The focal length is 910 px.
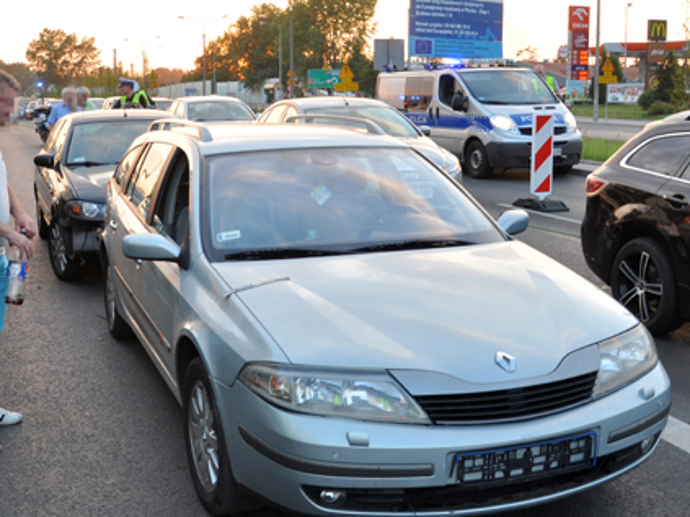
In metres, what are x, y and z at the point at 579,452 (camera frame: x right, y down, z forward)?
(0.81, 0.67, 3.14)

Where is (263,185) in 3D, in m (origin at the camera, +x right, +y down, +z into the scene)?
(-0.39, -0.35, 4.36)

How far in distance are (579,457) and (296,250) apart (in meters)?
1.54

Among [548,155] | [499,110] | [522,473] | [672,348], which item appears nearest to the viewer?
[522,473]

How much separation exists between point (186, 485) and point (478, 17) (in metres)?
37.7

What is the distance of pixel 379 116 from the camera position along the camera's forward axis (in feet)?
45.2

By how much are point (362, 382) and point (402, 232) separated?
136 centimetres

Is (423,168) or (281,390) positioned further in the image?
(423,168)

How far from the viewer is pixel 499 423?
3.03m

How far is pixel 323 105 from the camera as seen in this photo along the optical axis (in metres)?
13.8

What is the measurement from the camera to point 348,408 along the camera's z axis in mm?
3038

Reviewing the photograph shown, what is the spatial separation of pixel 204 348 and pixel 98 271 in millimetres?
5915

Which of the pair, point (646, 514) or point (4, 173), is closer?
point (646, 514)

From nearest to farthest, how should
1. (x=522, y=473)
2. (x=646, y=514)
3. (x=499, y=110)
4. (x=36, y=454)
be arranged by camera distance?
(x=522, y=473) < (x=646, y=514) < (x=36, y=454) < (x=499, y=110)

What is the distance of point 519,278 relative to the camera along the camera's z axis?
380 centimetres

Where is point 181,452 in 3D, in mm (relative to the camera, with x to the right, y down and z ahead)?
(-784, 933, 4380)

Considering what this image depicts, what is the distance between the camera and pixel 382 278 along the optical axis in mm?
3717

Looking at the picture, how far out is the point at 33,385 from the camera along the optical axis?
5.48m

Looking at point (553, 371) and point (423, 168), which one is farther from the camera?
point (423, 168)

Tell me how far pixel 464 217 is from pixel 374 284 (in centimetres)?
103

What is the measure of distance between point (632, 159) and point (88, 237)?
15.2 ft

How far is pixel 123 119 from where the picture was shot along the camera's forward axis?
390 inches

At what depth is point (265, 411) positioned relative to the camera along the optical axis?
311 centimetres
